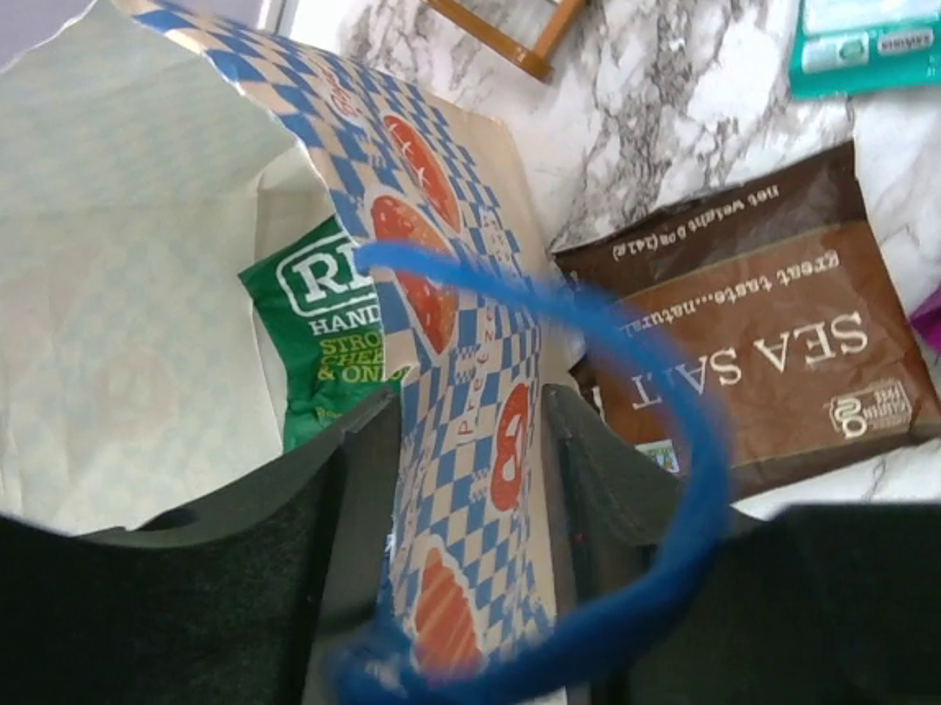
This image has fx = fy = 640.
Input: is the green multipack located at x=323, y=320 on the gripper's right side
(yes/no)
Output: no
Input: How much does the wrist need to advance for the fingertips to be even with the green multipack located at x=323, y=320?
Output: 19.2 centimeters
